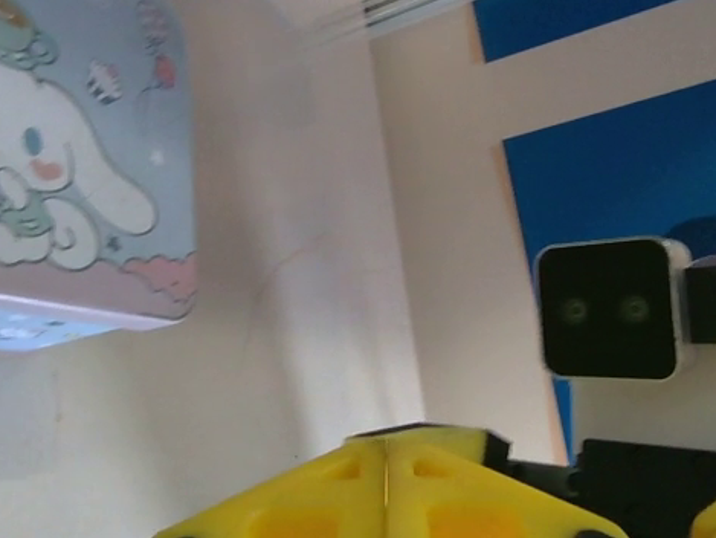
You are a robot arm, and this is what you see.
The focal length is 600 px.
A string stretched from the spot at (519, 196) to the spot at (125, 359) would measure 544 mm.
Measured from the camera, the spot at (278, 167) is 458 mm away.
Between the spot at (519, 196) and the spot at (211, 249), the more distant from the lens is the spot at (519, 196).
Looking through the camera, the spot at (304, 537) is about 73 mm away.
